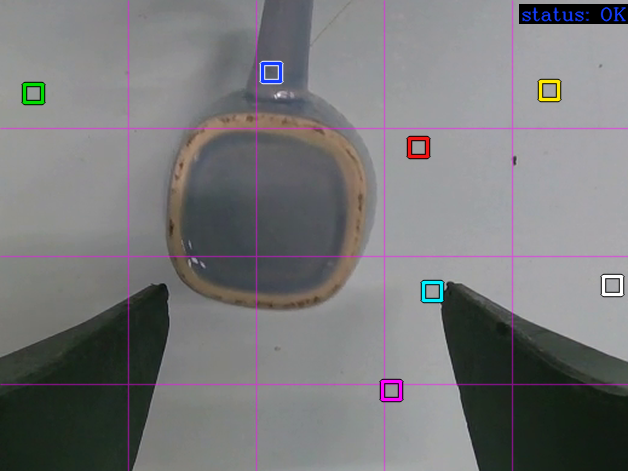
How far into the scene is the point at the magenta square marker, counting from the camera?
About 209 millimetres
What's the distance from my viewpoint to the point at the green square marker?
About 177 millimetres
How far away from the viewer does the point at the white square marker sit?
About 206 millimetres
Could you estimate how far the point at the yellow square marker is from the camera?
About 188 millimetres
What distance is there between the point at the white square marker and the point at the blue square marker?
About 171 millimetres
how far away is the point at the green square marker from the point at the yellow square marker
About 200 millimetres
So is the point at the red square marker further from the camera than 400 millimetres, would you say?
No
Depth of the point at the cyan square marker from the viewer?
About 201 millimetres
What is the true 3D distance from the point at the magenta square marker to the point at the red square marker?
About 106 millimetres
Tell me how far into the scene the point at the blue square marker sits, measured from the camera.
About 179 millimetres
